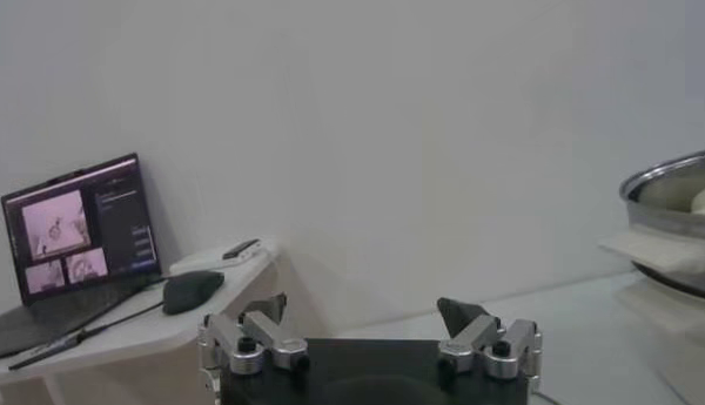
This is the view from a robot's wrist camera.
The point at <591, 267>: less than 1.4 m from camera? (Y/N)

Y.

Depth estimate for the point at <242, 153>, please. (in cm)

74.7 cm.

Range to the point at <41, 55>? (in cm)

78.9 cm.

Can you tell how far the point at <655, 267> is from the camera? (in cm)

31.2 cm.

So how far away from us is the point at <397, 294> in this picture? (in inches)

29.1 in.

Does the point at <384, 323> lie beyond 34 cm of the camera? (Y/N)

Y.

